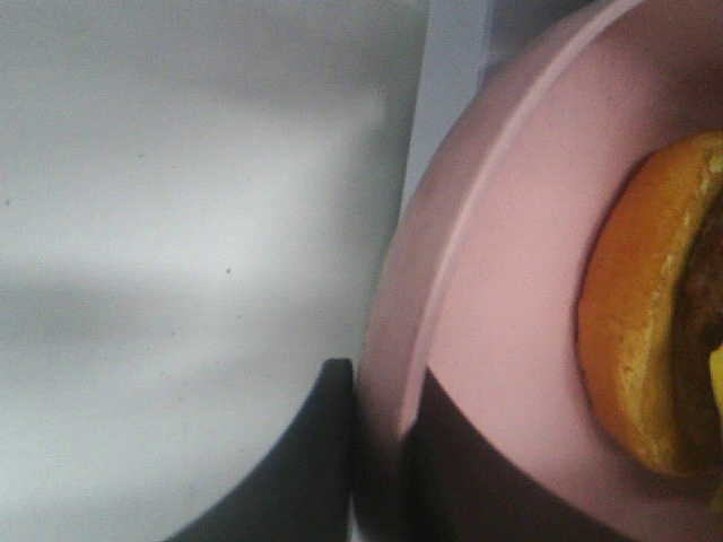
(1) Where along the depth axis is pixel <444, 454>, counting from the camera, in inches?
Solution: About 3.2 inches
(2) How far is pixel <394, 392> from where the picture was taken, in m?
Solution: About 0.086 meters
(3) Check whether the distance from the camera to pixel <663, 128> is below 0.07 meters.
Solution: No
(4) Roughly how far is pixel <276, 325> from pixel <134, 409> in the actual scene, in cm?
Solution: About 4.8 centimeters
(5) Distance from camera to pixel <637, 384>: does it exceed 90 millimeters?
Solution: Yes
